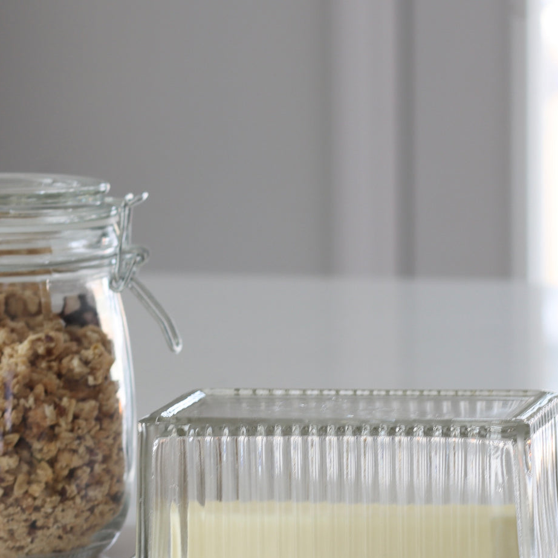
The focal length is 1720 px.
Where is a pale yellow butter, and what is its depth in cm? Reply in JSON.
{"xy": [344, 545], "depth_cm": 59.6}
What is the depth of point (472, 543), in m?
0.590
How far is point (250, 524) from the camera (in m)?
0.602
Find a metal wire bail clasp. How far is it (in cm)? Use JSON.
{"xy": [130, 269], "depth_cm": 70.9}
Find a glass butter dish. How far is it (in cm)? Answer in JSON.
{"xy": [354, 511], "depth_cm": 59.9}
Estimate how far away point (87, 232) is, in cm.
69.0
